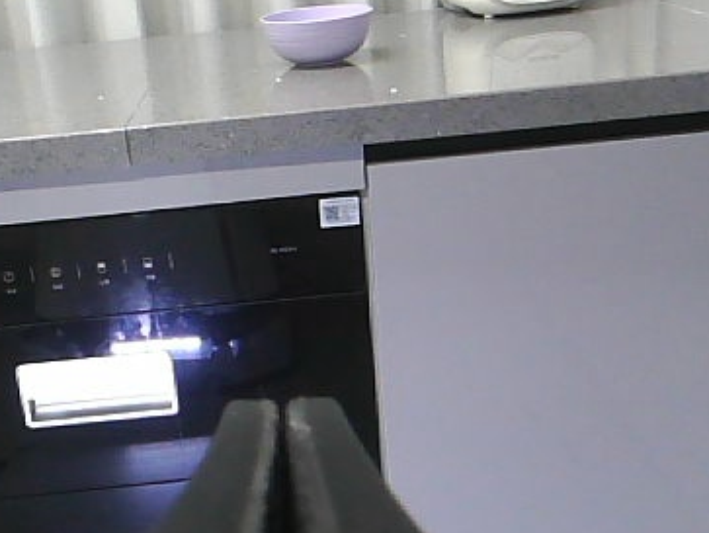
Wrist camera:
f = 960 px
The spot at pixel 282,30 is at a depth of 43.5 inches.
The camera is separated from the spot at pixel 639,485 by 44.8 inches.
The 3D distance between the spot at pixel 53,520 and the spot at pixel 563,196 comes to 26.1 inches.
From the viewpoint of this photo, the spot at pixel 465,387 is 42.2 inches away.
